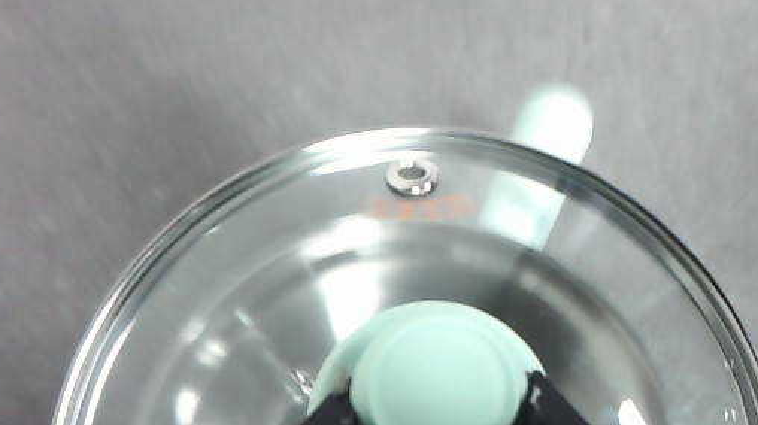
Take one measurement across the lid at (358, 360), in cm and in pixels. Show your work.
Physical size ≈ 15.6 cm
Edges: (75, 360), (757, 360)
Size in pixels = 757 − 75 = 682 px
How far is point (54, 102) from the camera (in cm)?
40.4
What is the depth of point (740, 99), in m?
0.437
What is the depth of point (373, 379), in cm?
11.0
